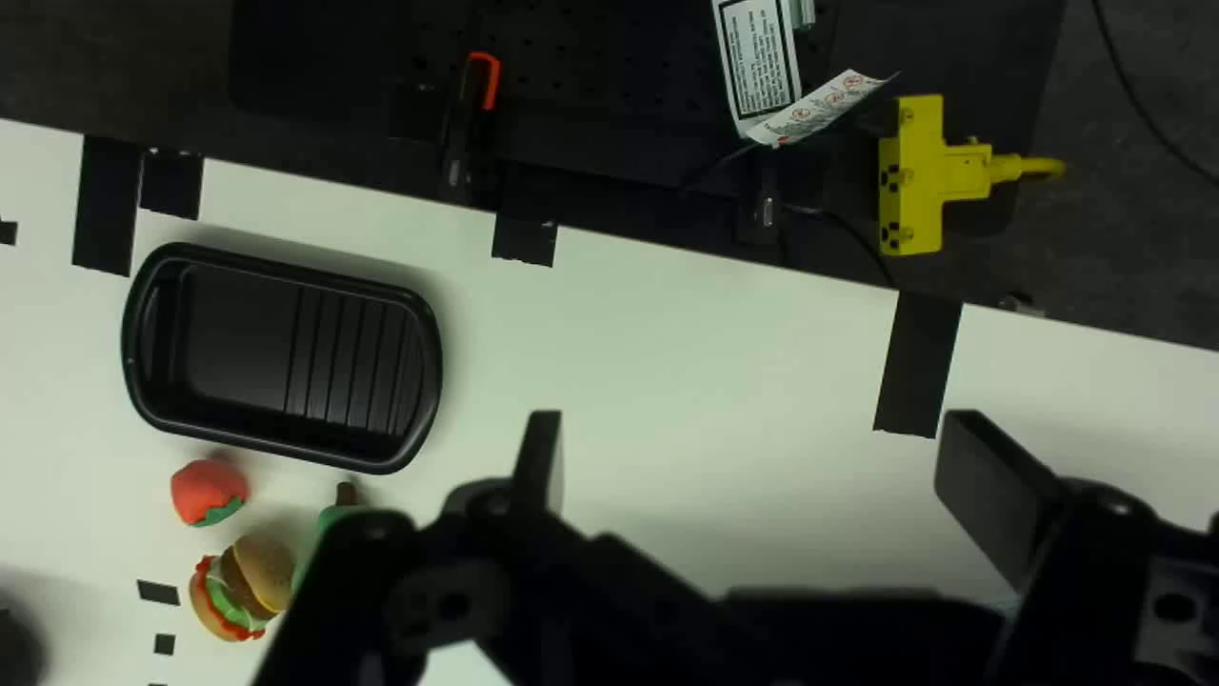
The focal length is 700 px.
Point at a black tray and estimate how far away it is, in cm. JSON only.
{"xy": [285, 353], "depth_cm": 57.7}
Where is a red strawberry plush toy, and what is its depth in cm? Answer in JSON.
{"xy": [209, 493], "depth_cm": 55.4}
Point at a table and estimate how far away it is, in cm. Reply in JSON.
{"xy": [753, 456], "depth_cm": 57.3}
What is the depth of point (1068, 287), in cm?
128.1
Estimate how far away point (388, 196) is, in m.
0.55
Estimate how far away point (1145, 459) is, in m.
0.56
